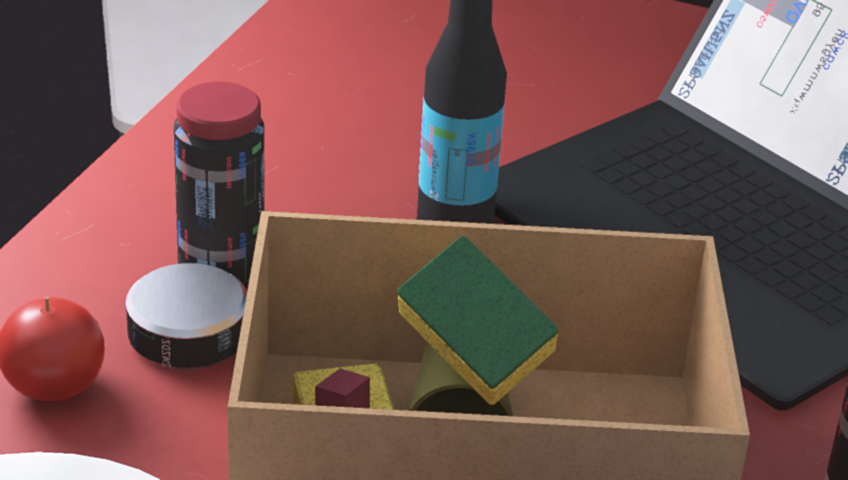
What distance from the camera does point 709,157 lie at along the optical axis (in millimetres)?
1496

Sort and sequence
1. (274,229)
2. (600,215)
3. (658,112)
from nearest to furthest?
(274,229), (600,215), (658,112)

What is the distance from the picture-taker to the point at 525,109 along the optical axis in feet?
5.143

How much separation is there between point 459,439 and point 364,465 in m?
0.059

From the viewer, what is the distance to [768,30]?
151.7cm

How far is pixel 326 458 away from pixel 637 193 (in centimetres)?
47.2

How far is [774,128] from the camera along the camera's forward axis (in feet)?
4.908

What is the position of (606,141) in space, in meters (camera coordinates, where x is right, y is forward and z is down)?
(0.151, 1.509, -0.082)

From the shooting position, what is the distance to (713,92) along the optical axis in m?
1.538

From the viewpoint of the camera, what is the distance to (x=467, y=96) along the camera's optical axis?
1.315 m

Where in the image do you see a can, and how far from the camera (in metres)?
(186, 316), 1.249 metres

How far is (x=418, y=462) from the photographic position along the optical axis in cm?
106.5

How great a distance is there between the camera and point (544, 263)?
48.04 inches

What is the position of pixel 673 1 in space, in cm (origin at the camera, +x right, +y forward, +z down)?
(23.9, 174.7, -22.9)

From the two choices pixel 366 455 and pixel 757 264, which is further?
pixel 757 264

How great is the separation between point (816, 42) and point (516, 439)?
58.0 centimetres

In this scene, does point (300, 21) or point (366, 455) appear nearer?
point (366, 455)

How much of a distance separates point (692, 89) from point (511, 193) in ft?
0.709

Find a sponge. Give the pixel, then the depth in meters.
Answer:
[477, 319], 1.128 meters
